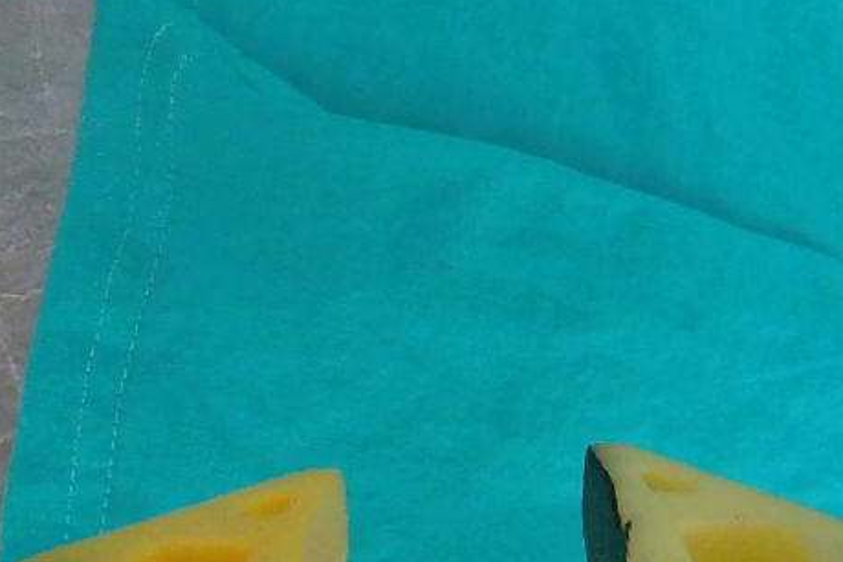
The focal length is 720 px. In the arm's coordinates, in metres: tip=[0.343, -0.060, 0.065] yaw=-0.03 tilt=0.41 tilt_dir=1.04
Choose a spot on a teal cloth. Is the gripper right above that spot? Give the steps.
Teal cloth: at (539, 119)
Spot straight below the gripper: (416, 372)
Gap right in the image ~ 0.026 m
Gap up in the image ~ 0.049 m
Image right, in the arm's axes = (cos(yaw), sin(yaw)) = (cos(-0.03), sin(-0.03)) = (1.000, -0.030)
Image up, in the arm's axes = (-sin(yaw), cos(yaw)) = (0.030, 1.000)
Move = gap right * image right + gap up * image up = 0.026 * (1.000, -0.030) + 0.049 * (0.030, 1.000) = (0.027, 0.048) m
Target = tip + move = (0.343, -0.060) + (0.027, 0.048) = (0.370, -0.012) m
Distance to move = sqrt(0.027**2 + 0.048**2) = 0.055 m
Lined up (within 0.02 m)? 0.055 >= 0.02, so no
